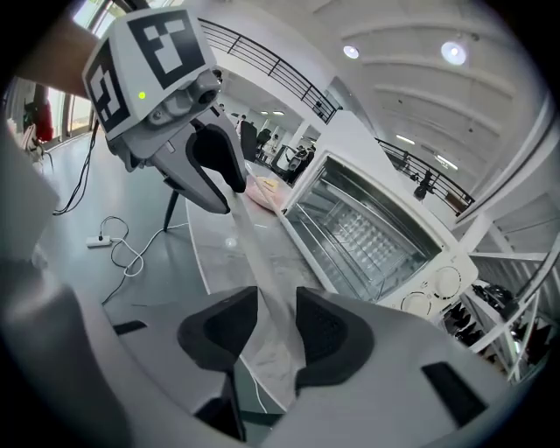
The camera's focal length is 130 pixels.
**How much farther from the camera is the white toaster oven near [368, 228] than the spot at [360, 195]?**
0.114 m

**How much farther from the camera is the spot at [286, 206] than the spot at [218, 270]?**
0.190 m

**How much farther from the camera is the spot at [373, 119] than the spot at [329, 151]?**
3.869 m

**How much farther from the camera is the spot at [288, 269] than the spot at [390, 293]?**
0.110 m

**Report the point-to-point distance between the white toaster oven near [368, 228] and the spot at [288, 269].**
0.325 m

